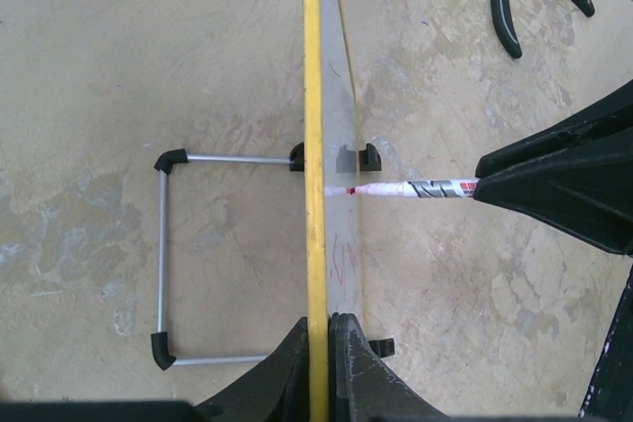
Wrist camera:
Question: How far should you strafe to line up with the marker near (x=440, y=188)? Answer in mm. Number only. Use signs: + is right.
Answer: 56

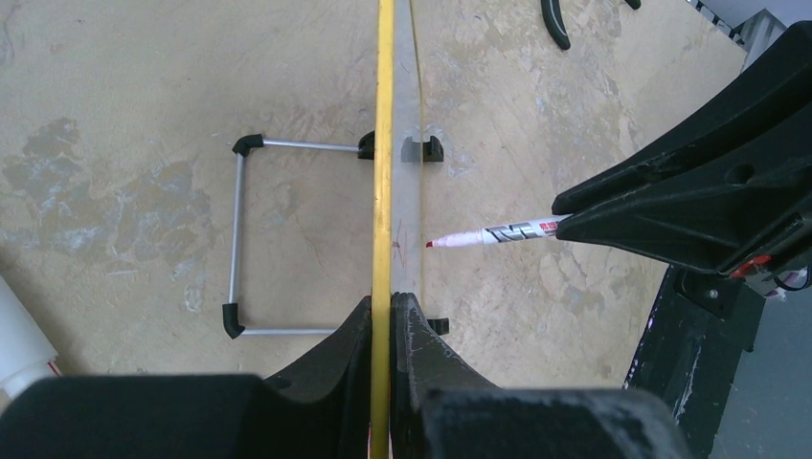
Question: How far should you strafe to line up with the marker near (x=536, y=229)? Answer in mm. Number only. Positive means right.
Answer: 74

